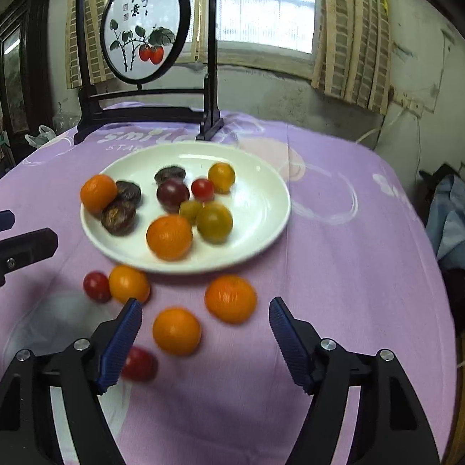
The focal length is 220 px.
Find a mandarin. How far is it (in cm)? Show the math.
Location: (231, 298)
Edges: (210, 284), (252, 314)
Apparent size = √((252 - 210)² + (314 - 284)²) = 52 px
Physical size ≈ 4.2 cm
Depth = focal length · physical size / apparent size = 220 · 4.2 / 52 = 17.8 cm
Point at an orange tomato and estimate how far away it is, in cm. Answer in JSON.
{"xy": [129, 283], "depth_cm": 17.5}
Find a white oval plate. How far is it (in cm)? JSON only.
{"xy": [262, 167], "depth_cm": 29.6}
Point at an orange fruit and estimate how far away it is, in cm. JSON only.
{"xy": [176, 330], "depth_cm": 14.7}
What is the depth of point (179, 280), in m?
0.208
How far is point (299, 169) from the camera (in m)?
0.330
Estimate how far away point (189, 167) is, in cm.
33.3
